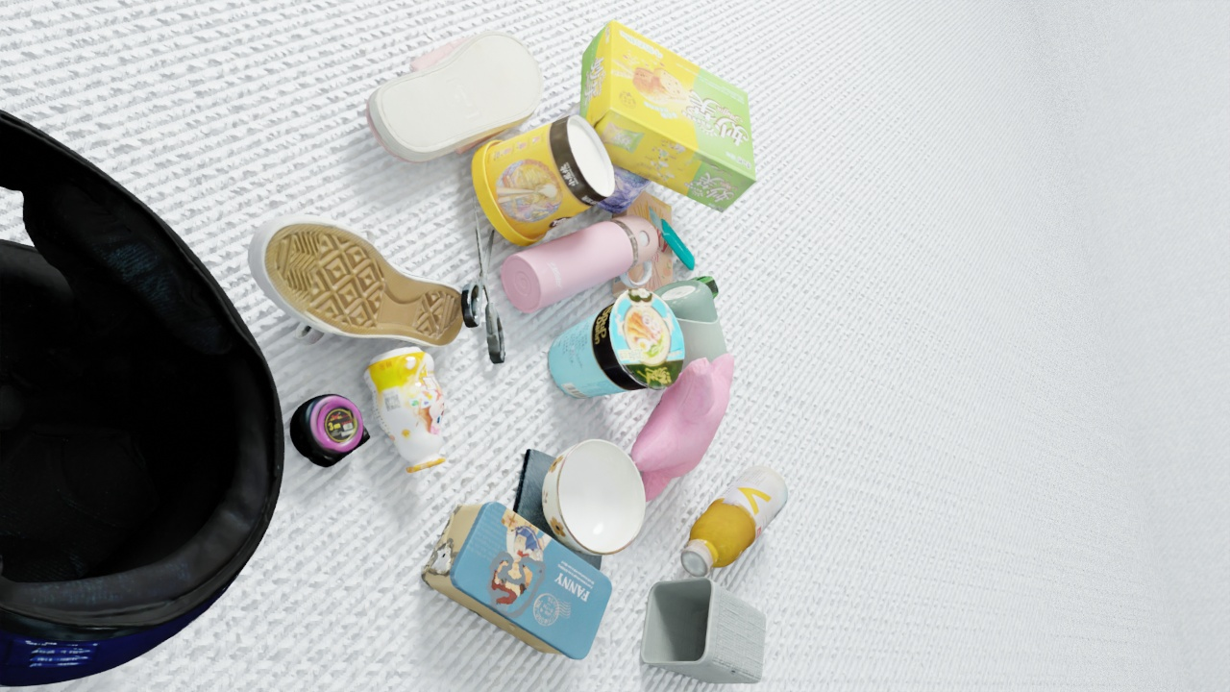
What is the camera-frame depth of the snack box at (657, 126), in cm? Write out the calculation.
Edge pixels: (581, 74), (755, 169)
Real size parallel to the image plane ≈ 23.4 cm
Size in pixels = sqrt((755 - 581)^2 + (169 - 74)^2) = 198 px
Focal length ≈ 880 px
Depth = focal length * real size / size in pixels = 880 * 23.4 / 198 = 104.0 cm
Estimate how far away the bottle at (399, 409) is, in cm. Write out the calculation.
Edge pixels: (394, 349), (429, 467)
Real size parallel to the image plane ≈ 11.1 cm
Size in pixels = sqrt((429 - 394)^2 + (467 - 349)^2) = 123 px
Depth = focal length * real size / size in pixels = 880 * 11.1 / 123 = 79.4 cm
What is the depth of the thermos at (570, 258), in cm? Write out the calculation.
Edge pixels: (504, 292), (656, 230)
Real size parallel to the image plane ≈ 18.6 cm
Size in pixels = sqrt((656 - 504)^2 + (292 - 230)^2) = 164 px
Depth = focal length * real size / size in pixels = 880 * 18.6 / 164 = 99.8 cm
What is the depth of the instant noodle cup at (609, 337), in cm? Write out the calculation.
Edge pixels: (549, 347), (685, 347)
Real size parallel to the image plane ≈ 14.7 cm
Size in pixels = 685 - 549 = 136 px
Depth = focal length * real size / size in pixels = 880 * 14.7 / 136 = 95.1 cm
